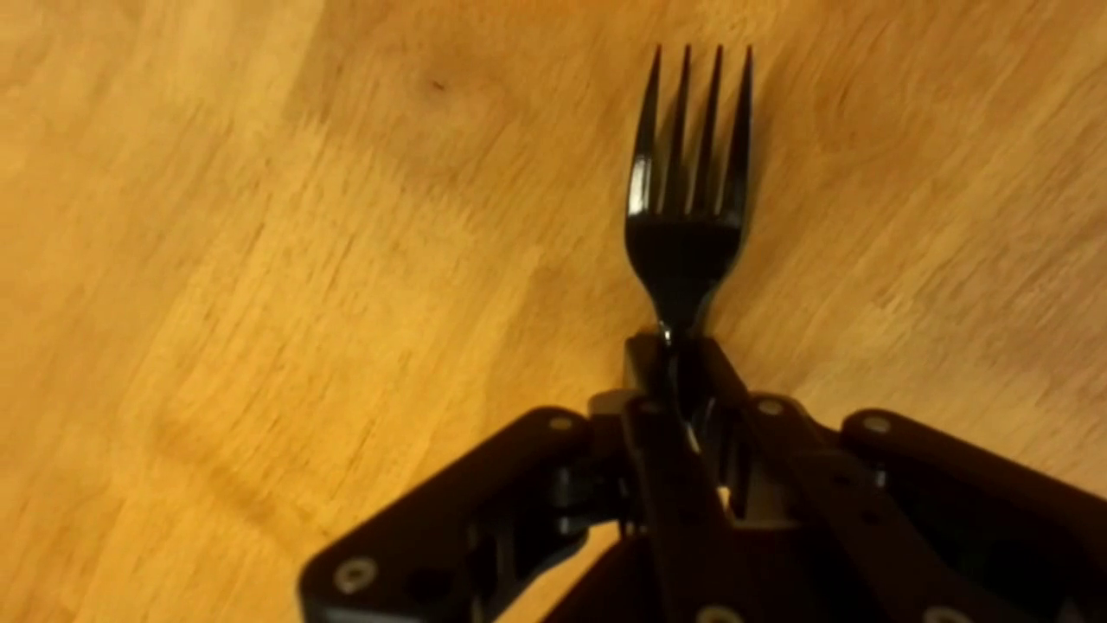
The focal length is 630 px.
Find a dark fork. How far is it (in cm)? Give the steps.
Position in the image: (686, 230)
Edges: (629, 192), (745, 199)
Apparent size = √((745 − 629)² + (199 − 192)²) = 116 px
Real size ≈ 2.8 cm
Depth = focal length × real size / apparent size = 630 × 2.8 / 116 = 15.2 cm
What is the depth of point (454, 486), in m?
0.102
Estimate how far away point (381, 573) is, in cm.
8.4
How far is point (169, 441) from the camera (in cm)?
19.8
